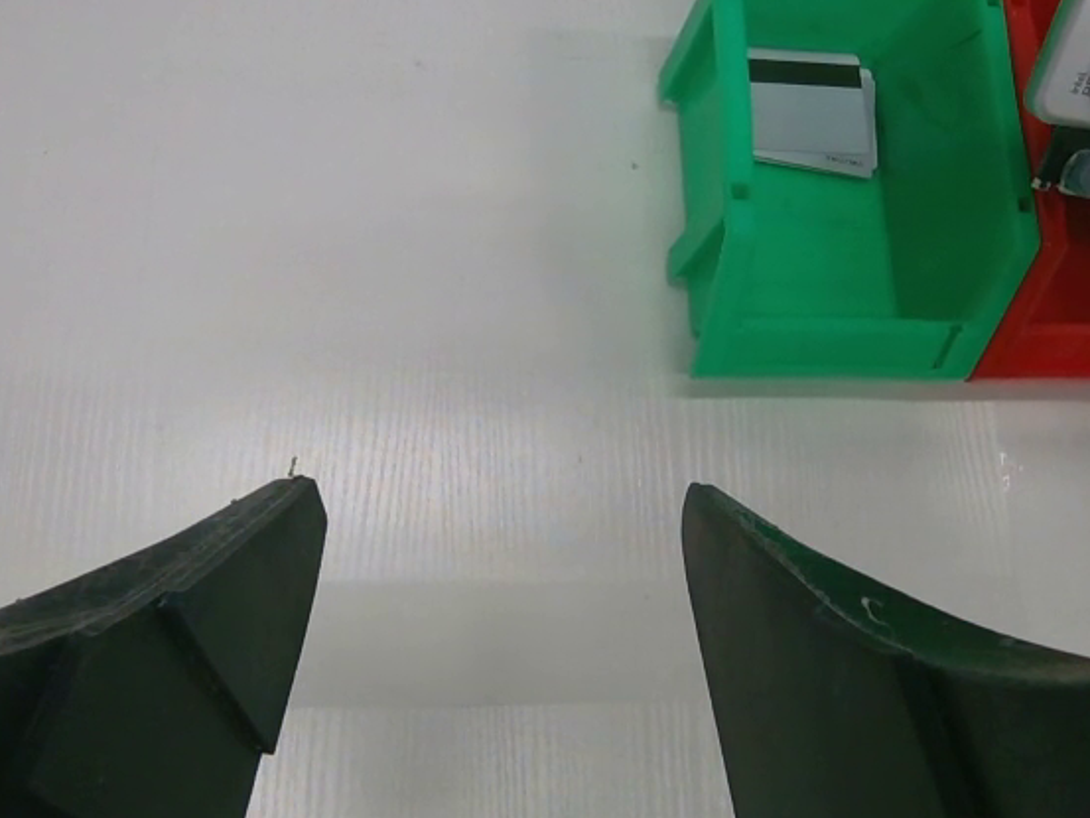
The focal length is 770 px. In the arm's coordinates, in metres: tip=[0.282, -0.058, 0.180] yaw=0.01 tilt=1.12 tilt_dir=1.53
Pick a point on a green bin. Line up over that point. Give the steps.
Green bin: pixel (815, 272)
Where the gripper would land: (465, 535)
Error right in the picture: about 0.156 m
Error up in the picture: about 0.122 m
Picture right, in the arm's axes = (cos(yaw), sin(yaw)) = (cos(0.01), sin(0.01)) = (1.000, 0.010)
Picture up, in the arm's axes = (-sin(yaw), cos(yaw)) = (-0.010, 1.000)
Move = error right * picture right + error up * picture up = 0.156 * (1.000, 0.010) + 0.122 * (-0.010, 1.000) = (0.155, 0.124) m
Target = tip + move = (0.282, -0.058) + (0.155, 0.124) = (0.437, 0.066) m
Distance to move = sqrt(0.155^2 + 0.124^2) = 0.198 m
Lined up already (within 0.02 m)? 0.198 >= 0.02, so no
